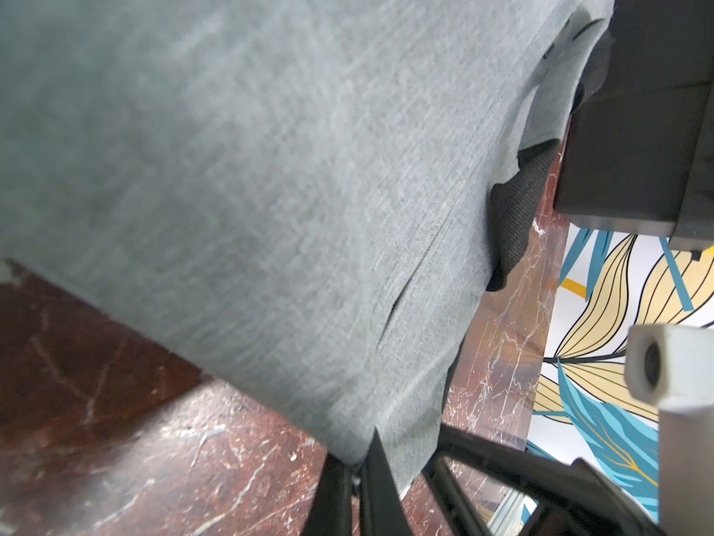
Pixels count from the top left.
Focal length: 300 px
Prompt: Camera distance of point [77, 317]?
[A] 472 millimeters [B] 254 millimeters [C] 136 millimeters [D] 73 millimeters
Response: [D] 73 millimeters

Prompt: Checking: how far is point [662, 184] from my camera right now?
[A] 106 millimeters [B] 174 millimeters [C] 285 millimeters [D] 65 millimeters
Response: [C] 285 millimeters

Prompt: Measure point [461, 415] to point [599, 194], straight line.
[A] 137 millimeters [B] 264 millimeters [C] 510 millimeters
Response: [B] 264 millimeters

